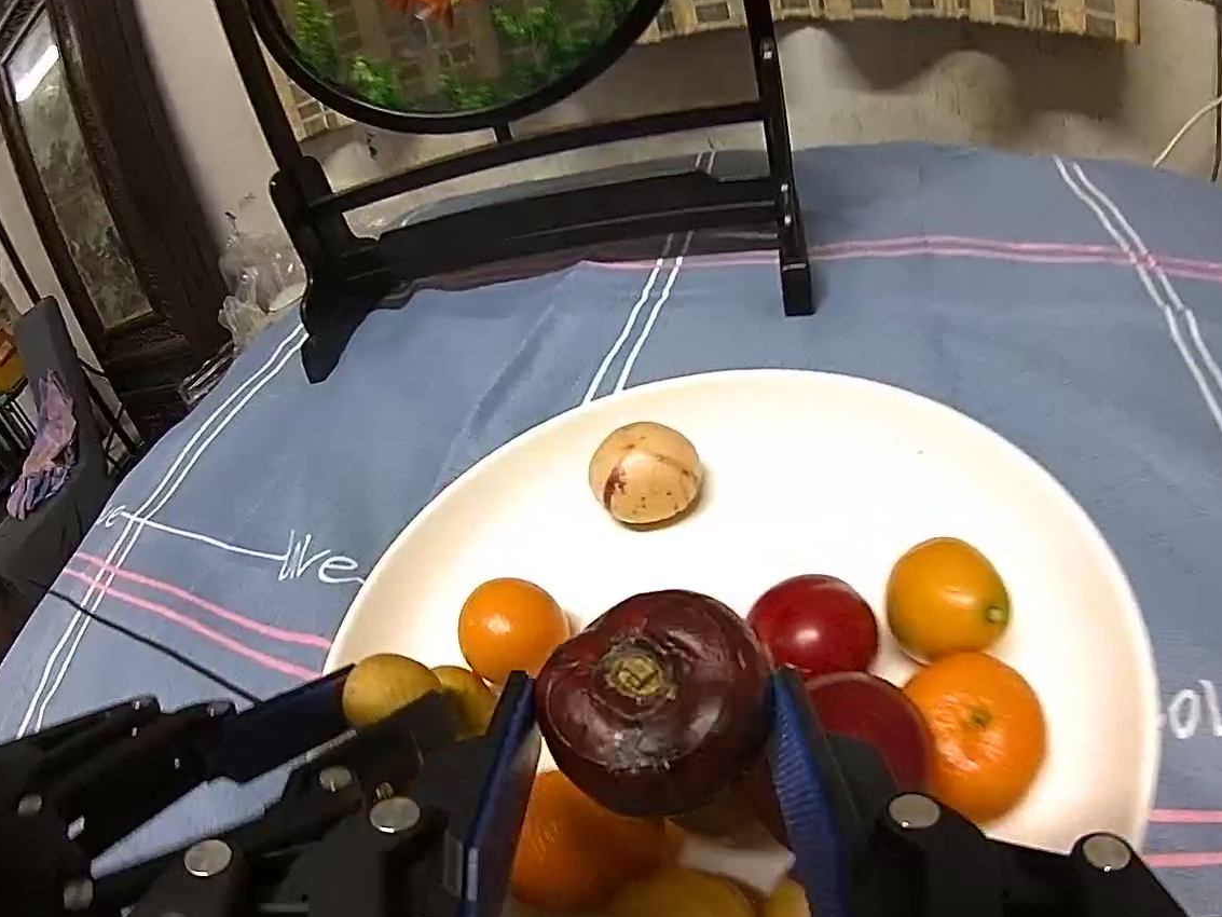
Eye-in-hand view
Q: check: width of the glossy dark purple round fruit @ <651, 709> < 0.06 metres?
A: yes
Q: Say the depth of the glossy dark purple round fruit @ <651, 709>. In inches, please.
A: 4.1
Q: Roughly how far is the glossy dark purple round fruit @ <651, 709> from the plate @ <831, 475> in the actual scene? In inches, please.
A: 6.2
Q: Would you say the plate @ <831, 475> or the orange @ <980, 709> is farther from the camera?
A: plate
